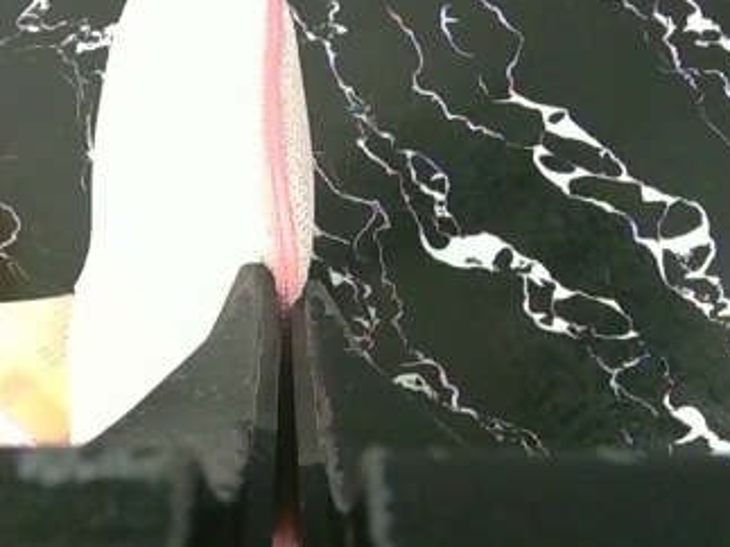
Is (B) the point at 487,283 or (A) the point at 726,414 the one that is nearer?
(A) the point at 726,414

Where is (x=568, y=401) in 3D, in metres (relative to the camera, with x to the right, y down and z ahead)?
(0.074, 0.046, 0.338)

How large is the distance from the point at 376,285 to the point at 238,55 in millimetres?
221

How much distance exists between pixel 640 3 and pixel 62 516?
368 millimetres

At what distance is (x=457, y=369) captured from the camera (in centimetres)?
34.9

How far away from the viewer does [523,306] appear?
1.143 ft

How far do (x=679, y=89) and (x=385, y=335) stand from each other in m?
0.151

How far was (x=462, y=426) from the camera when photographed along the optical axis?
0.088m

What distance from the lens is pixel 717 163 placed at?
0.342 metres

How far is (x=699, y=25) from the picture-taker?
354 mm

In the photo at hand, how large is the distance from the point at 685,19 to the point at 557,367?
0.149 m

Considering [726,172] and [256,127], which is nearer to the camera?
[256,127]

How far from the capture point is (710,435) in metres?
0.325

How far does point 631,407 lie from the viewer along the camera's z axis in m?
0.332

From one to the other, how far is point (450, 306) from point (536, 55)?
0.111 meters

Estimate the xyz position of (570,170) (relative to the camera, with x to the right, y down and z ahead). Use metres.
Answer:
(0.081, -0.041, 0.355)

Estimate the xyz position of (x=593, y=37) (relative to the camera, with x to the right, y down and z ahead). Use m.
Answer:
(0.094, -0.097, 0.364)

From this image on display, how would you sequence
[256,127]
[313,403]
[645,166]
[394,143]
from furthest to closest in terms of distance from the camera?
1. [394,143]
2. [645,166]
3. [256,127]
4. [313,403]

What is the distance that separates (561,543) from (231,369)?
0.072m

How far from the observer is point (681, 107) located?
35.0 centimetres

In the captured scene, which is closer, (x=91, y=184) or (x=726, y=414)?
(x=726, y=414)

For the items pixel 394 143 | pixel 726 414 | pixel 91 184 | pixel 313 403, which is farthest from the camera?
pixel 91 184

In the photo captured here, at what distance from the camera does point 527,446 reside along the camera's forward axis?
338mm
